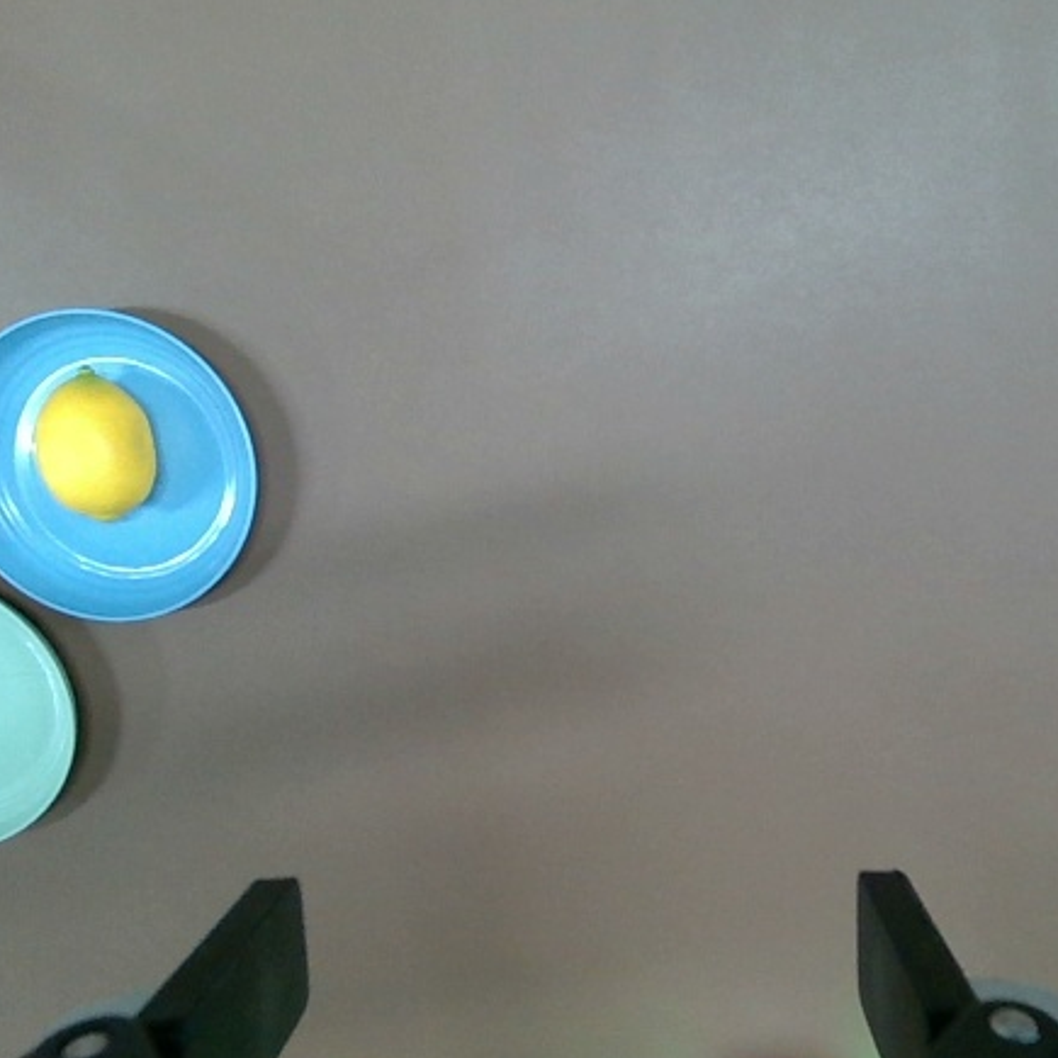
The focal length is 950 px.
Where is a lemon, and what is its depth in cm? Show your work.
Pixel: (96, 456)
Opposite edges: (54, 395), (139, 504)
Size in pixels = √((139 − 54)² + (504 − 395)²) = 138 px
Real size ≈ 7.7 cm
Depth = focal length × real size / size in pixels = 950 × 7.7 / 138 = 53.0 cm
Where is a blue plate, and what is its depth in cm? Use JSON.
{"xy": [139, 565], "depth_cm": 61.3}
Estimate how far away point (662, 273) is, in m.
0.581
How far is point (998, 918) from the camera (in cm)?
67.0
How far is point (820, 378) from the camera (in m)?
0.593
